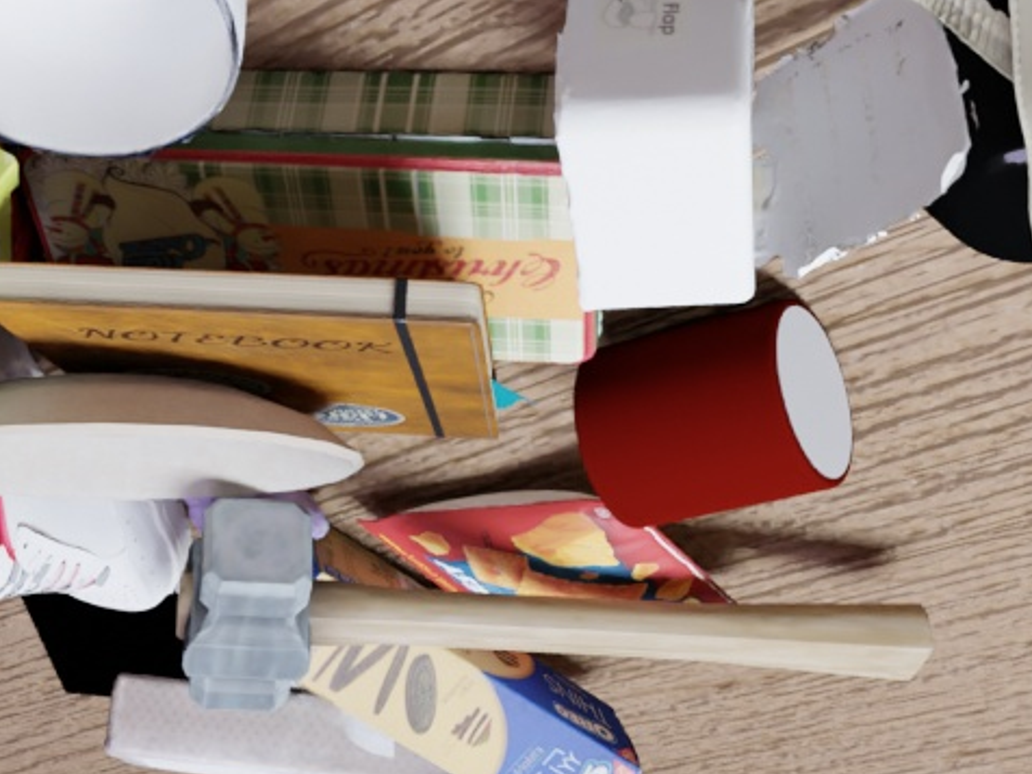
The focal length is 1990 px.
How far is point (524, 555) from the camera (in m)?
0.892
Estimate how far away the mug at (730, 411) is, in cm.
77.5
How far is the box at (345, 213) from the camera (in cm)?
72.0
